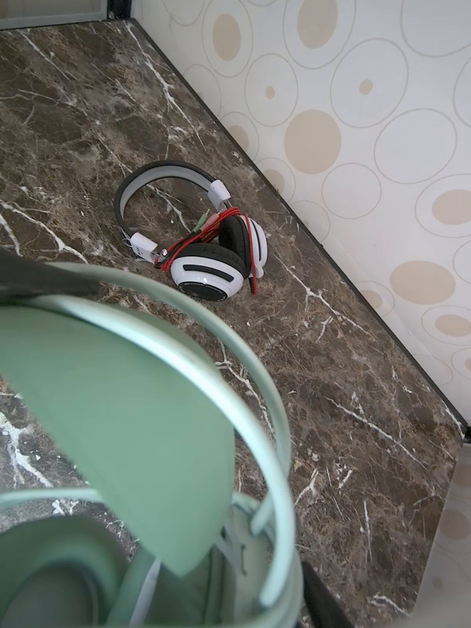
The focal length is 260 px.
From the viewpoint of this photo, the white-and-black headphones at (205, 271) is 0.336 m away.
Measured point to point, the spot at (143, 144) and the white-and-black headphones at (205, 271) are 0.277 m apart.
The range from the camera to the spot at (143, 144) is 0.435 m.
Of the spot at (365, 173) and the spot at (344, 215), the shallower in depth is the spot at (365, 173).
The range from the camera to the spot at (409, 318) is 0.587 m.
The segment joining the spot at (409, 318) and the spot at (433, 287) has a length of 0.097 m.
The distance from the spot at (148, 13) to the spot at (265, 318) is 0.625 m.
